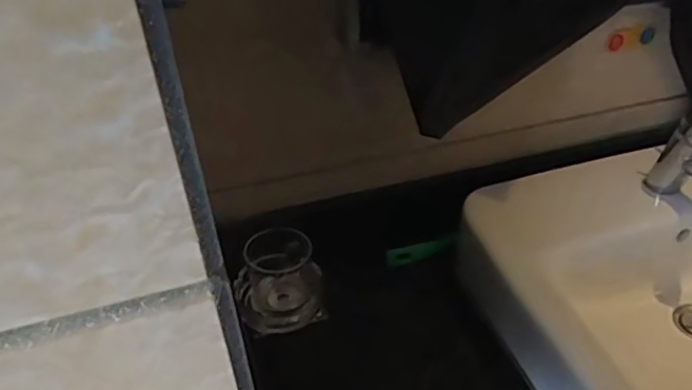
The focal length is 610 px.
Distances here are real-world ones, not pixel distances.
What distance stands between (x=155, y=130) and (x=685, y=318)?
0.79 meters

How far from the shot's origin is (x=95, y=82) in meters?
0.14

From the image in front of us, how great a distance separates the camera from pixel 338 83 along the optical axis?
0.70m

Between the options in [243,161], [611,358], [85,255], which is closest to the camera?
[85,255]

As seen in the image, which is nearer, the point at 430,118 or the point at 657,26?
the point at 430,118

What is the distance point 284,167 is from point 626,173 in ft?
1.47

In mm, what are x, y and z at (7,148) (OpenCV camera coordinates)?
(-72, -10, 139)

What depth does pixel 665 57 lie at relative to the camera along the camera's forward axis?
2.602 feet

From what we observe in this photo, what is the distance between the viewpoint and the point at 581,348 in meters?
0.60

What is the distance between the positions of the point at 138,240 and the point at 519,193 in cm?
65.3

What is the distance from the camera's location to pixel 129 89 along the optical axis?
14.0cm

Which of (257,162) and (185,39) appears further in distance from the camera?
(257,162)

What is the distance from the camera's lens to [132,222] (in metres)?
0.16

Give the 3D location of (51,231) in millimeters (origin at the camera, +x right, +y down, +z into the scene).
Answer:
(-71, 9, 154)

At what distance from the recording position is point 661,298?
76.3 centimetres

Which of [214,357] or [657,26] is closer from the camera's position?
[214,357]

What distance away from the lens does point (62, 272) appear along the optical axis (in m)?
0.16

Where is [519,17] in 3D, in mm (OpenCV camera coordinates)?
(191, -195, 655)

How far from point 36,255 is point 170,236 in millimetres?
31

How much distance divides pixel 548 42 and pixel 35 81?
641 millimetres

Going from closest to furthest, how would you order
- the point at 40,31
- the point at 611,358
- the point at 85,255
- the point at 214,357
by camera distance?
the point at 40,31 → the point at 85,255 → the point at 214,357 → the point at 611,358

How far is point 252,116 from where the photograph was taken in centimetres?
68.4

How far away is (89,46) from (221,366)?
0.368ft
